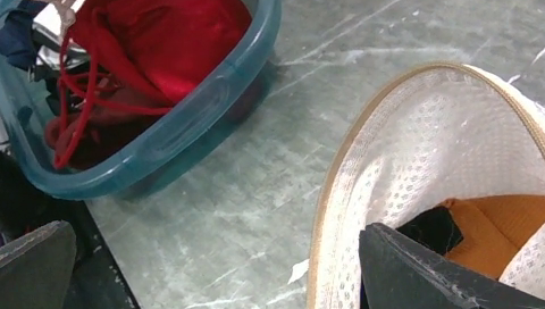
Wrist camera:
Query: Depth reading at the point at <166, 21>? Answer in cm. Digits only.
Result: 38.1
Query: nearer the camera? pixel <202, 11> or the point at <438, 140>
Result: point at <438, 140>
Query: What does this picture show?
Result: A blue-green plastic tub holding red and dark fabric items sits on a grey marbled surface, near a white mesh container with orange and black fabric inside.
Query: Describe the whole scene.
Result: On a grey surface with white marble-like veins, a translucent blue-green tub at the upper left holds red fabric with cords along with some darker items. At the right is an open white mesh container with a tan edge and orange and black fabric inside. Dark gripper fingers reach in from the bottom corners.
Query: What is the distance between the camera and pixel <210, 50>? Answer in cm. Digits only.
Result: 38.4
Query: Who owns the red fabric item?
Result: The photo can't tell us who owns it.
